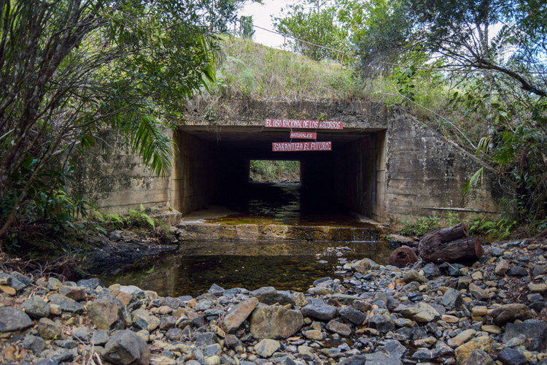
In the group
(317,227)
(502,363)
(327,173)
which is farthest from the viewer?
(327,173)

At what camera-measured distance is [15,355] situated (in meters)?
2.27

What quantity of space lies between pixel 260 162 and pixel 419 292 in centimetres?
2388

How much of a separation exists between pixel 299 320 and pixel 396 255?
10.3 feet

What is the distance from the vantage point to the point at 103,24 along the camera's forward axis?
3.71 metres

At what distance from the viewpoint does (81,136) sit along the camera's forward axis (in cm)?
457

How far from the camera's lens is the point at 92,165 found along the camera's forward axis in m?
6.82

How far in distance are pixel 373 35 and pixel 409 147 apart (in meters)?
4.10

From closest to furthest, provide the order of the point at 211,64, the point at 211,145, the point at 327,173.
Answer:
the point at 211,64 < the point at 211,145 < the point at 327,173

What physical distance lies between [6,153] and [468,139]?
7820 millimetres

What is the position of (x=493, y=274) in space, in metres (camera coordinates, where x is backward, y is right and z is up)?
(-4.65, 2.86, -1.19)

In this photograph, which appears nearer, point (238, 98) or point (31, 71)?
point (31, 71)

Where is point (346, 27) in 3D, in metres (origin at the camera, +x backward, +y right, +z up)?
(-13.62, 2.77, 5.92)

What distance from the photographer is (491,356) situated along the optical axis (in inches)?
116

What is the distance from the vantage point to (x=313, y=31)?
14.4 meters

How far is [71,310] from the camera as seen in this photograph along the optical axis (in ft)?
9.53

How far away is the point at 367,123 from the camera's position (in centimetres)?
835

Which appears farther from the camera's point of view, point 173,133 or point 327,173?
point 327,173

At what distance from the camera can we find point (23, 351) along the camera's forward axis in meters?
2.34

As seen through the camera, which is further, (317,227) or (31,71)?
(317,227)

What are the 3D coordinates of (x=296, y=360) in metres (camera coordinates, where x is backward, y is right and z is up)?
(-2.95, 0.19, -1.47)

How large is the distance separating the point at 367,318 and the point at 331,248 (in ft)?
11.9

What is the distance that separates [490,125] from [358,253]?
3.75 meters
